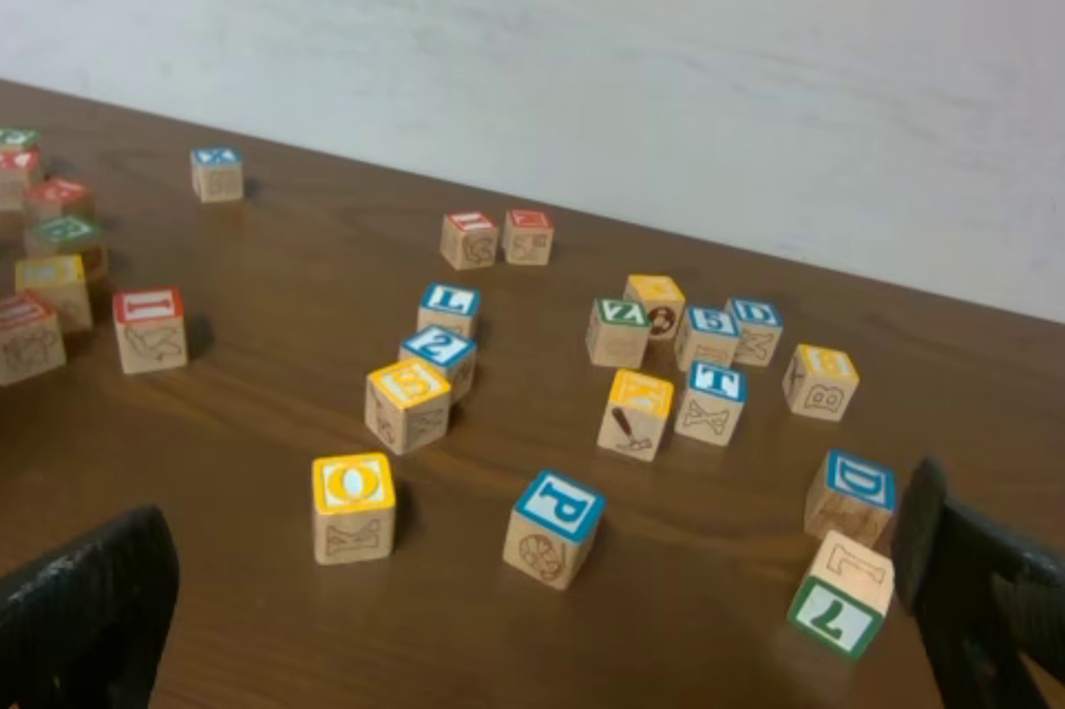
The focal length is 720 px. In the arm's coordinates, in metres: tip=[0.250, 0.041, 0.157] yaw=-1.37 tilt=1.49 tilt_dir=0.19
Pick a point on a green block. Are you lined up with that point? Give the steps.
Green block: pixel (829, 612)
Where the gripper would land, going straight down: below the picture
Offset right in the picture ≈ 0.139 m
Offset up in the picture ≈ 0.124 m
Picture right, in the arm's axes = (cos(yaw), sin(yaw)) = (cos(-1.37), sin(-1.37)) = (0.199, -0.980)
Picture up, in the arm's axes = (-sin(yaw), cos(yaw)) = (0.980, 0.199)
Move = offset right · picture right + offset up · picture up = 0.139 · (0.199, -0.980) + 0.124 · (0.980, 0.199) = (0.149, -0.112) m
New position = tip + move = (0.250, 0.041) + (0.149, -0.112) = (0.399, -0.071) m
Distance to move = √(0.149² + (-0.112)²) = 0.186 m
Lined up (within 0.02 m)? 0.186 ≥ 0.02, so no
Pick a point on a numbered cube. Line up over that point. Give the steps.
Numbered cube: pixel (560, 509)
Where the gripper would land, going straight down: below the picture
Offset right in the picture ≈ 0.028 m
Offset up in the picture ≈ 0.142 m
Picture right, in the arm's axes = (cos(yaw), sin(yaw)) = (cos(-1.37), sin(-1.37)) = (0.199, -0.980)
Picture up, in the arm's axes = (-sin(yaw), cos(yaw)) = (0.980, 0.199)
Move = offset right · picture right + offset up · picture up = 0.028 · (0.199, -0.980) + 0.142 · (0.980, 0.199) = (0.145, 0.001) m
New position = tip + move = (0.250, 0.041) + (0.145, 0.001) = (0.395, 0.042) m
Distance to move = √(0.145² + 0.001²) = 0.145 m
Lined up already (within 0.02 m)? 0.145 ≥ 0.02, so no
